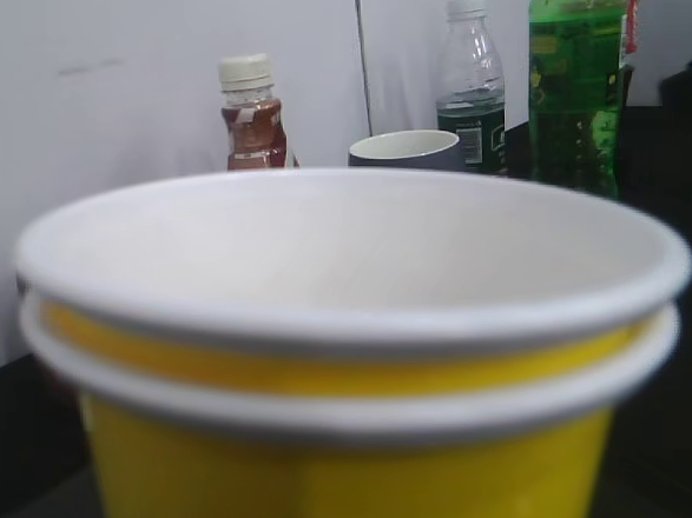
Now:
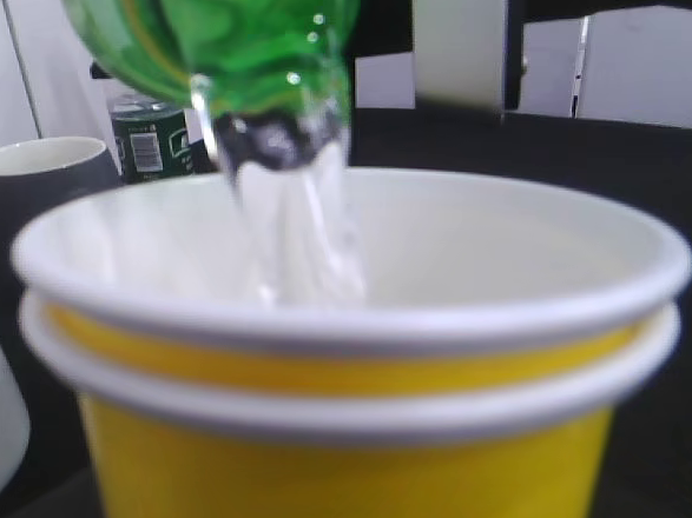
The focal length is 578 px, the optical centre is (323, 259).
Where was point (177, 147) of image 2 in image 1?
[496, 142]
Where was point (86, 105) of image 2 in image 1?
[406, 104]
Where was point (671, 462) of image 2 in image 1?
out of view
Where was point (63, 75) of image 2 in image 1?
[392, 78]
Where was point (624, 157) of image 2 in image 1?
out of view
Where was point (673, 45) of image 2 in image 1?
out of view
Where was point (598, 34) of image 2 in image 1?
out of view
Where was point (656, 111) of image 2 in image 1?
out of view
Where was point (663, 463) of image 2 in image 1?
out of view
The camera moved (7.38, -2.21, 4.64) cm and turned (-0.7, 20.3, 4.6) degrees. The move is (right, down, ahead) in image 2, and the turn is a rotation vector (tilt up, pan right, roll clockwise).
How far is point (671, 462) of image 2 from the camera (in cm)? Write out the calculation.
Same point in image 1: out of view, so can't triangulate
Depth ~ 22.3 cm
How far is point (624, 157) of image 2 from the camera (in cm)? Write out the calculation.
Same point in image 1: out of view, so can't triangulate
Depth ~ 56.1 cm
